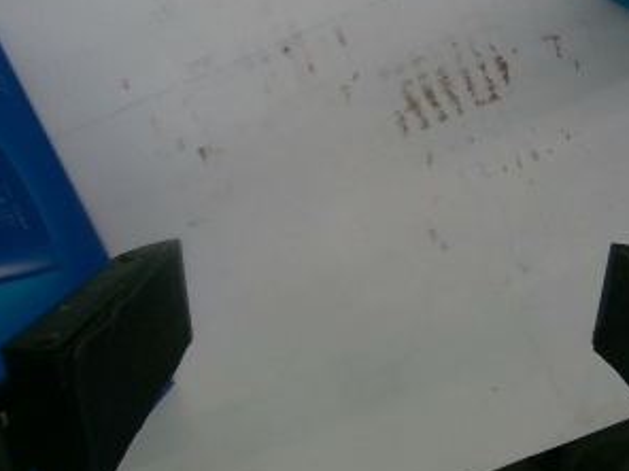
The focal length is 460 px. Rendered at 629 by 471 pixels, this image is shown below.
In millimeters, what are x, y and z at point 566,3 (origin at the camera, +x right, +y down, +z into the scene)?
(145, -134, 252)

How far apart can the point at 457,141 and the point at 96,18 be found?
8.58 inches

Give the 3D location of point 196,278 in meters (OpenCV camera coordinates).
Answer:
(-0.071, 0.026, 0.285)

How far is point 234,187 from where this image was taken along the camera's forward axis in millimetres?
276

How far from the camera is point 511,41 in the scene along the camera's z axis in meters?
0.257

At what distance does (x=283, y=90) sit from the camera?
26.7 centimetres

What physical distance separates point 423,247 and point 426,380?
86 millimetres

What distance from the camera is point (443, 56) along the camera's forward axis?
0.260 m

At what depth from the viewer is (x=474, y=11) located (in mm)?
256

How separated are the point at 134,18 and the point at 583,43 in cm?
25.8

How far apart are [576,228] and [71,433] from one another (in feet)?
0.929

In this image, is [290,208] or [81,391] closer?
[81,391]

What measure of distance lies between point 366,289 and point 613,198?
15.9cm

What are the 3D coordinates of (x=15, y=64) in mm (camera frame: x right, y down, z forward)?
(-169, -97, 271)

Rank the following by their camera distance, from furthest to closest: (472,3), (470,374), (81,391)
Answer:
(470,374) → (472,3) → (81,391)

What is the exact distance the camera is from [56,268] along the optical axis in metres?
0.234

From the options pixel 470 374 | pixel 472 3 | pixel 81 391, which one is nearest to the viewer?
pixel 81 391

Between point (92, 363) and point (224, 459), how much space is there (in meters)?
0.268

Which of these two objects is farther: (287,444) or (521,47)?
(287,444)

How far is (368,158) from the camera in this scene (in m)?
0.270

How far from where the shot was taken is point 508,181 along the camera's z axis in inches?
10.54

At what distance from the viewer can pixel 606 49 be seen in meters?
0.255

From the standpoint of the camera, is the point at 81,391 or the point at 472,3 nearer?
the point at 81,391
